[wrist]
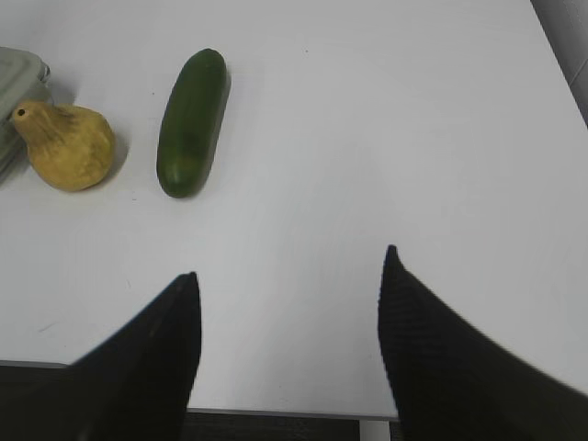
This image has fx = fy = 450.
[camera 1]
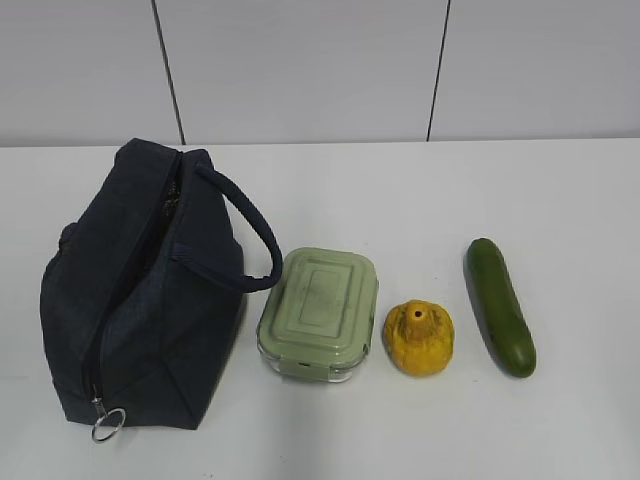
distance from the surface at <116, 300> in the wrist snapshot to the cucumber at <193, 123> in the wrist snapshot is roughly 16.3 cm
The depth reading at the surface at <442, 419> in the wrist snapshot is 8.3 cm.
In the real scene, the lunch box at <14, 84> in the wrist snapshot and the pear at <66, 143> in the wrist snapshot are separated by 8.9 cm, point to point.
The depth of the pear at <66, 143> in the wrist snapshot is 36.3 cm.
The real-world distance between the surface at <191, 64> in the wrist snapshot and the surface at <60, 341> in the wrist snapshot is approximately 27.4 cm.
